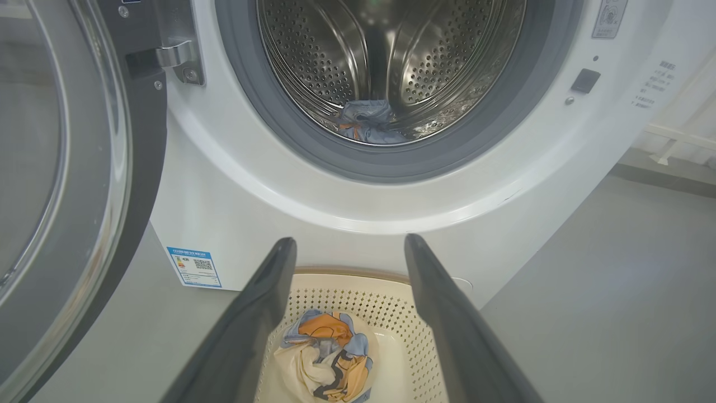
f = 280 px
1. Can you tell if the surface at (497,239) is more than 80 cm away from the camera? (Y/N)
N.
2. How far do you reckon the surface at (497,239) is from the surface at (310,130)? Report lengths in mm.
304 mm.
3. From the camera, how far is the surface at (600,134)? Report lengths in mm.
288 mm.
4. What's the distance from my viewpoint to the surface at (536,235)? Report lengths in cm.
39.5 cm.
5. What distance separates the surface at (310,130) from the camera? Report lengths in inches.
12.8 in.
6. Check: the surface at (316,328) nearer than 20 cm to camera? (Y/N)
N.
